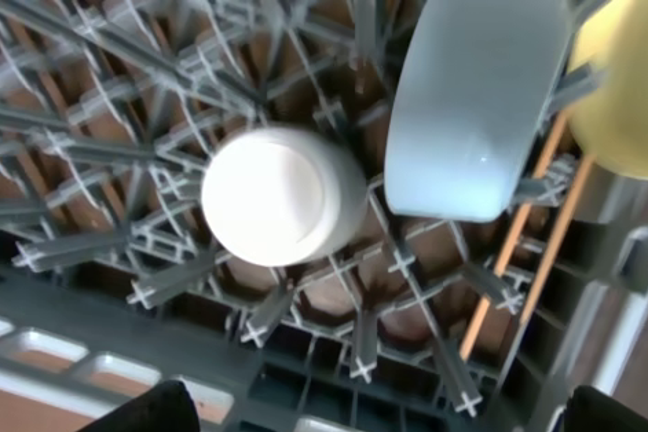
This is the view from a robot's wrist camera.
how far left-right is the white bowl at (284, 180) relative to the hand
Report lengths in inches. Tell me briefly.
Estimate: 1.5 in left.
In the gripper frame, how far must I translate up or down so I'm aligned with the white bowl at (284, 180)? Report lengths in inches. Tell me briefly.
Jog 0.7 in up.
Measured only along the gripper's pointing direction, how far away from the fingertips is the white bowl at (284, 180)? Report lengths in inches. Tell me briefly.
4.0 in along the approach axis.
